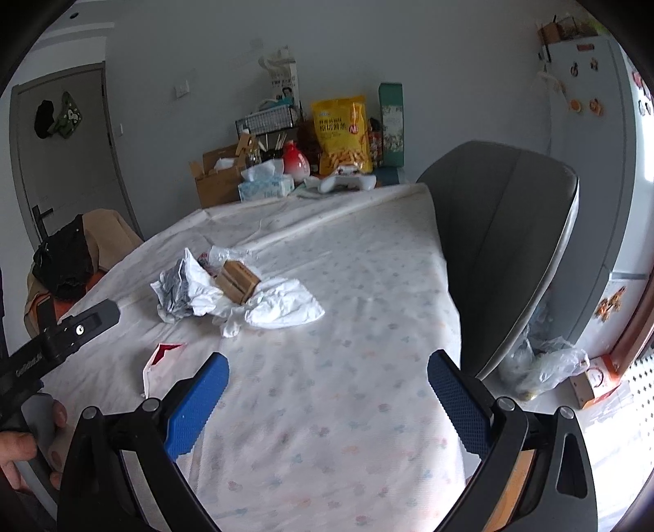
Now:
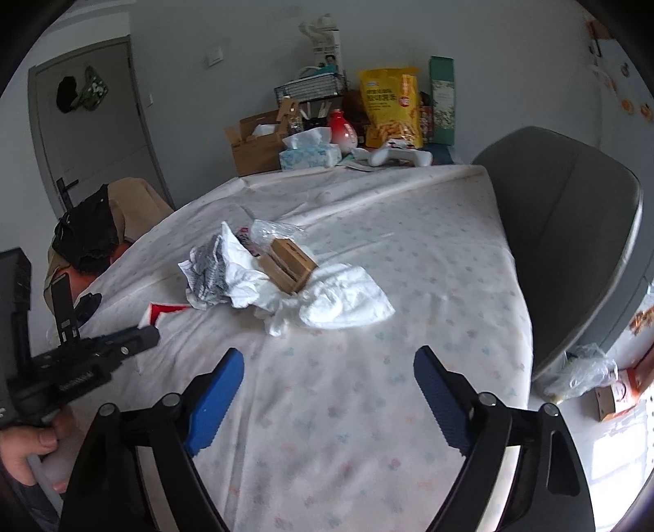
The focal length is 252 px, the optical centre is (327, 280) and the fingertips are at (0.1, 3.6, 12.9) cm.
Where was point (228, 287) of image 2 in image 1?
[190, 299]
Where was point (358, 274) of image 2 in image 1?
[293, 285]
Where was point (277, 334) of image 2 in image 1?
[230, 336]
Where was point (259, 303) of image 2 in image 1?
[215, 312]
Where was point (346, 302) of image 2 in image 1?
[283, 307]
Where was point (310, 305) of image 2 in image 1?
[252, 310]
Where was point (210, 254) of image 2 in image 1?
[176, 274]
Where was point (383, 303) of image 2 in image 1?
[315, 307]
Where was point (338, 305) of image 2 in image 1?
[276, 309]
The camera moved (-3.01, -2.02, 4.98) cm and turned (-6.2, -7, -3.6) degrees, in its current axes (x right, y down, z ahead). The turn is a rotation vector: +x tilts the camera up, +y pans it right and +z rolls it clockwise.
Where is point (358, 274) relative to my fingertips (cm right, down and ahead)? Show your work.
Match in image 1: (293, 285)
Lens distortion: small
Without the rotation = (293, 285) rotated by (6.2, 7, 3.6) degrees = (325, 257)
Disparity in x = 325 - 358 = -33 px
Pixels from centre = 325 - 327 = -2 px
Depth = (focal length · move right - pixels from centre · move ahead) / disparity = (252 · (-3.01) - (-2) · 4.98) / (-33) = (-758.52 - (-9.96)) / (-33) = -748.56 / (-33) = 22.7 cm
Right of the camera = (x - centre x) · depth / focal length = (358 - 327) · 22.7 / 252 = 2.8 cm
Down from the camera = (y - centre y) · depth / focal length = (274 - 280) · 22.7 / 252 = -0.5 cm
From the fingertips = (right, down, depth) - fingertips = (2.8, -0.5, 22.7) - (0.1, 3.6, 12.9) = (2.7, -4.1, 9.8) cm
Would the fingertips close on that exact spot? no
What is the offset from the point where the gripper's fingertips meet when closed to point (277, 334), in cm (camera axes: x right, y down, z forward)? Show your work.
Match in image 1: (230, 336)
Lens distortion: too large to triangulate
Depth ≈ 20.3 cm
Right of the camera ≈ -4.1 cm
Down from the camera ≈ 4.5 cm
From the fingertips = (right, down, depth) - fingertips = (-4.1, 4.5, 20.3) - (0.1, 3.6, 12.9) = (-4.2, 0.9, 7.4) cm
Would the fingertips close on that exact spot? no
